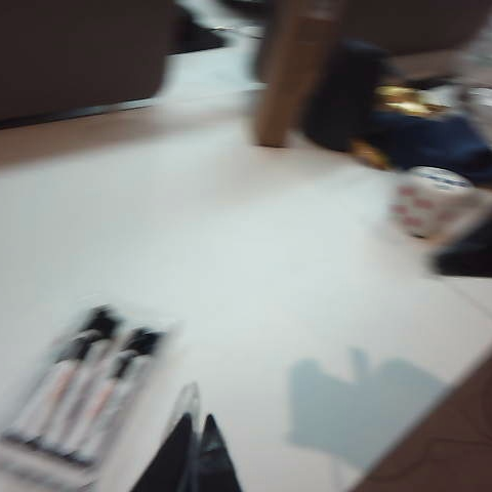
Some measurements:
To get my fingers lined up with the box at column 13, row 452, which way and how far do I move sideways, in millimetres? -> The side-to-side move that centers the gripper on the box at column 13, row 452 is 173 millimetres to the left.
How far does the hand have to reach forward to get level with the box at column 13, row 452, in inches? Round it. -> Projected onto the approach axis, the distance from the fingertips to the box at column 13, row 452 comes to 7 inches.
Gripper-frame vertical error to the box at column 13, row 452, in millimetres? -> The up/down move of the end effector in its own frame that lines it up with the box at column 13, row 452 is 243 millimetres down.
